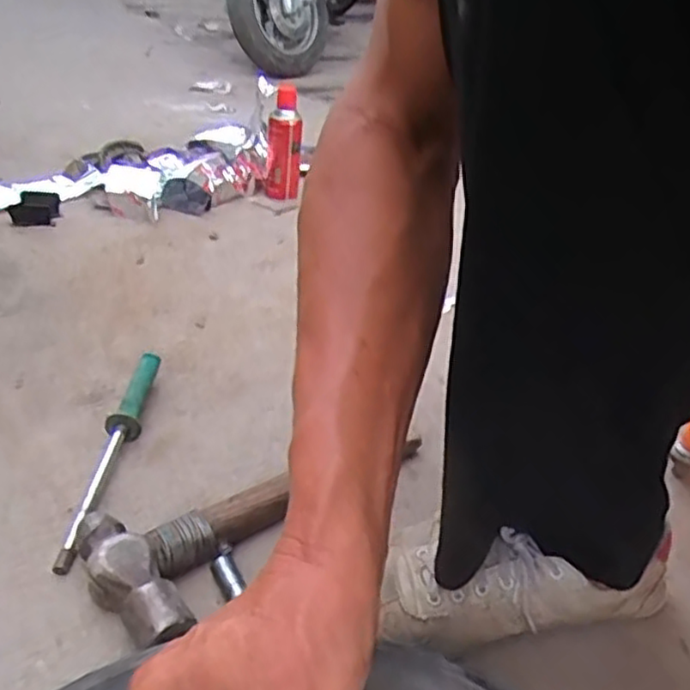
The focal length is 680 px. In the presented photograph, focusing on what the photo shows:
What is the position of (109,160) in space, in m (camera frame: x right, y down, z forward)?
(-0.429, -0.335, 1.244)

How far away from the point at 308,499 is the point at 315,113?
6.563 ft

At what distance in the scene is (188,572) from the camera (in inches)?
19.94

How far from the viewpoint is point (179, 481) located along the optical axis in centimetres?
59.2

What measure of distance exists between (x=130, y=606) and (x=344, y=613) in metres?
0.238

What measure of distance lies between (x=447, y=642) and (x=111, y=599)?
22.2 centimetres

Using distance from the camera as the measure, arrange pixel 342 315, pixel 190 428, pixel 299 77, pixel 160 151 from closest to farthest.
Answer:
1. pixel 342 315
2. pixel 190 428
3. pixel 160 151
4. pixel 299 77

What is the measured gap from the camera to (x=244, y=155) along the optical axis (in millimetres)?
1197

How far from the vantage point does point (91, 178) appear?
1131 mm

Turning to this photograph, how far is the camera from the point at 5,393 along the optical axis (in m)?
0.668

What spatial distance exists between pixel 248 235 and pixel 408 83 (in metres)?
0.756

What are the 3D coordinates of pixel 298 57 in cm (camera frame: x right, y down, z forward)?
(-14.9, -91.2, 217.2)

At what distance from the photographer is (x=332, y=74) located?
229.2cm

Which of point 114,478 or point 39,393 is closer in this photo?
point 114,478

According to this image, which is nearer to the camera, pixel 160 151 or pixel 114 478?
pixel 114 478

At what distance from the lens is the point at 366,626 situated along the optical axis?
26.3 centimetres

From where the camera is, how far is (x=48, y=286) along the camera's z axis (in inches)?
34.34

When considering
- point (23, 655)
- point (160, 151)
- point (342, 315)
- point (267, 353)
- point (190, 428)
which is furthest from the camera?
point (160, 151)

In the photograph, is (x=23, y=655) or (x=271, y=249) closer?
(x=23, y=655)

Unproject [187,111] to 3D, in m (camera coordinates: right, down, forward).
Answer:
(-0.395, -0.586, 1.713)

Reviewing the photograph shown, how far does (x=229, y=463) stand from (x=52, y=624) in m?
0.200

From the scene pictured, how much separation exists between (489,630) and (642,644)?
0.136 meters

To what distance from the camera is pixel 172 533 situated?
494 mm
